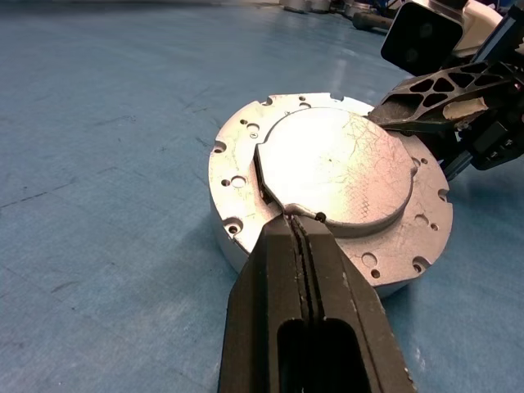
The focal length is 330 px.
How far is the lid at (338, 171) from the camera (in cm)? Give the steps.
Real size ≈ 5.6 cm
Opposite edges: (268, 135), (404, 204)
Size in pixels = sqrt((404 - 268)^2 + (204 - 135)^2) = 153 px
Distance = focal length * real size / size in pixels = 330 * 5.6 / 153 = 12.1 cm
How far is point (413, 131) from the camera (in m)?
0.14
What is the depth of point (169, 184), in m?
0.17
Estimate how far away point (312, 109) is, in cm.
13.5
